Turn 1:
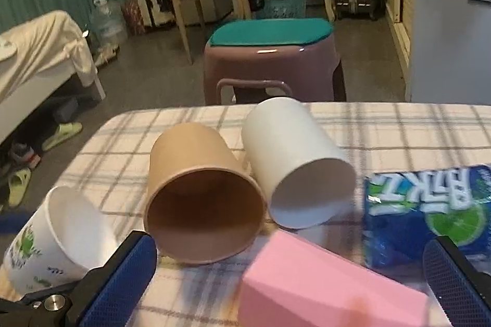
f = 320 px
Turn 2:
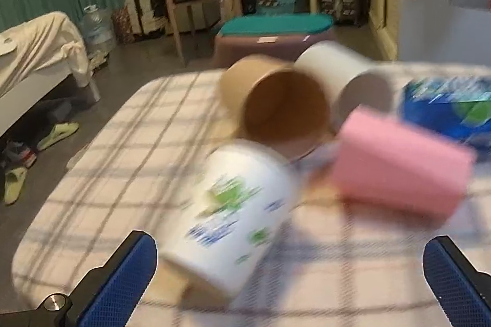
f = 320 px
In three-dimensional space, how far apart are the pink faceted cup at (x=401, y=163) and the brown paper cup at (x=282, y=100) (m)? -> 0.165 m
